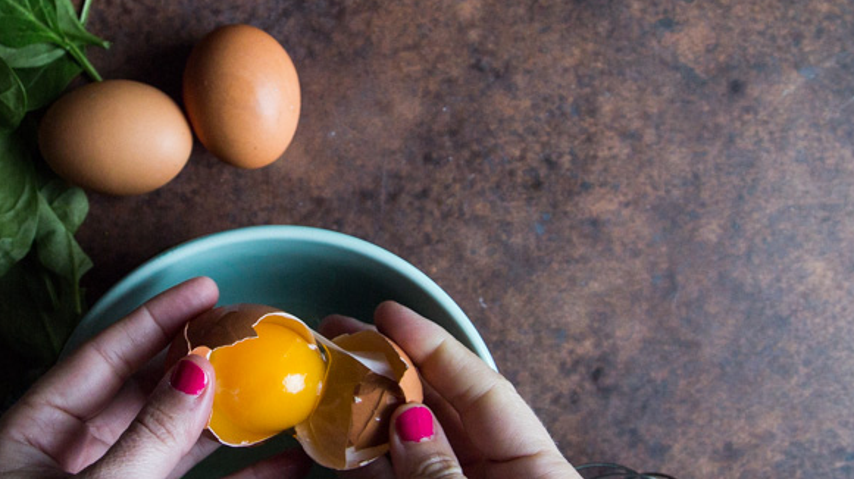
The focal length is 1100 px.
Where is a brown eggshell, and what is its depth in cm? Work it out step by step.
Position in the image: (347, 382)
Edge pixels: (194, 319), (390, 415)
Apparent size = √((390 - 194)² + (415 - 319)²) = 218 px
Real size ≈ 6.7 cm
Depth = focal length × real size / apparent size = 1100 × 6.7 / 218 = 33.8 cm
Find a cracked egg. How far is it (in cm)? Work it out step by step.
Position in the image: (302, 382)
Edge pixels: (171, 346), (418, 400)
Apparent size = √((418 - 171)² + (400 - 346)²) = 253 px
Real size ≈ 7.6 cm
Depth = focal length × real size / apparent size = 1100 × 7.6 / 253 = 33.0 cm
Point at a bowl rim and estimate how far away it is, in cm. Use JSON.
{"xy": [250, 237], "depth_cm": 36.2}
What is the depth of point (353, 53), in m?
0.440
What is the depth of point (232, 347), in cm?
32.5
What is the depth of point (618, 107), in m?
0.440
